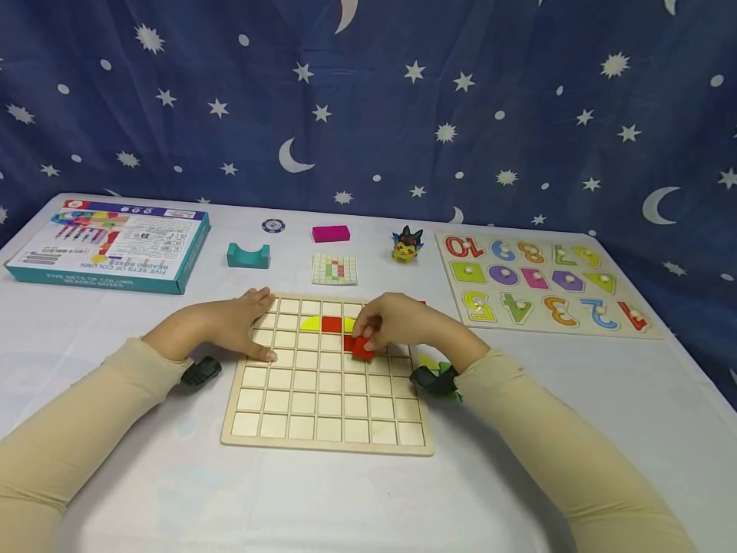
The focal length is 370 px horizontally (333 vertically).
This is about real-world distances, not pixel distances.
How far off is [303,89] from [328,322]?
13.99 inches

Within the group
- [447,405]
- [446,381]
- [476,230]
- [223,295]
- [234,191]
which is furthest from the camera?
[476,230]

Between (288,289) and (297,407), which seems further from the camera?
(288,289)

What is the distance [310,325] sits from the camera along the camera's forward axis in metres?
0.480

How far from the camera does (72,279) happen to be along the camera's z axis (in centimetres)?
44.4

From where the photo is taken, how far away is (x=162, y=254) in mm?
481

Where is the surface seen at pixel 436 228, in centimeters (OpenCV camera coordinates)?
(12.5, -10.0, 70.7)

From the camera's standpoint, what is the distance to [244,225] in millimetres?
609

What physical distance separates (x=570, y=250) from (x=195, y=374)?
0.662 m

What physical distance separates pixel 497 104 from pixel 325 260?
0.352 metres

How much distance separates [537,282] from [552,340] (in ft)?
0.378

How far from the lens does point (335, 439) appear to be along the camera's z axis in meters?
0.384

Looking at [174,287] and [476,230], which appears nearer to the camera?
[174,287]

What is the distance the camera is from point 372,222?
685 millimetres

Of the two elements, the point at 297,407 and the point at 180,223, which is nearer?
the point at 297,407

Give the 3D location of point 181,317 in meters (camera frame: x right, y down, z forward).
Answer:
(-0.188, 0.046, 0.349)

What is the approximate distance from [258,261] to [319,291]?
0.348 ft

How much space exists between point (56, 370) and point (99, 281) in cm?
13.5

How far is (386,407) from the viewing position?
42.0cm

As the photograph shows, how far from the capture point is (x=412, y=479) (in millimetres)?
374

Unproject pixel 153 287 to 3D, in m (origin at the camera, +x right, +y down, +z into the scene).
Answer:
(-0.290, 0.016, 0.464)

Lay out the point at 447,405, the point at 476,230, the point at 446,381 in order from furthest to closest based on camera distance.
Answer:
the point at 476,230, the point at 447,405, the point at 446,381

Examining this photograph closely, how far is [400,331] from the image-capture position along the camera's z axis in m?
0.386
